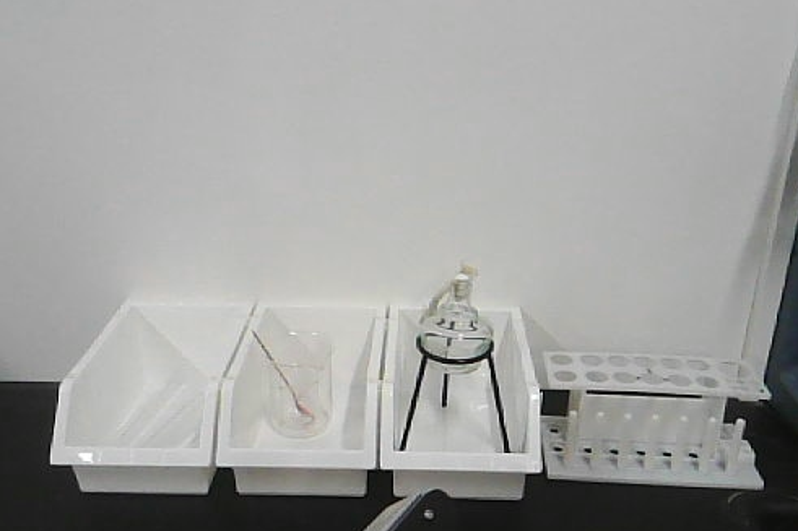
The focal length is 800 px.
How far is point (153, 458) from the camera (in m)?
0.77
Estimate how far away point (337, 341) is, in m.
0.96
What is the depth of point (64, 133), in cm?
88.4
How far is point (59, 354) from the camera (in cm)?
99.9
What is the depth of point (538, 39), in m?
0.82
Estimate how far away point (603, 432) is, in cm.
85.7
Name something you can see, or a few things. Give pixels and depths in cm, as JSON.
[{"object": "small glass beaker in bin", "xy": [303, 362], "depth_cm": 96.4}, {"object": "black wire tripod stand", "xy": [488, 358], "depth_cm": 95.9}, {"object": "white test tube rack", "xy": [641, 418], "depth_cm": 86.7}, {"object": "red stirring rod", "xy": [306, 411], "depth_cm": 92.2}]
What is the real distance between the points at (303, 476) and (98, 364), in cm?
25.6
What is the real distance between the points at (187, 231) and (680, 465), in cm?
60.0
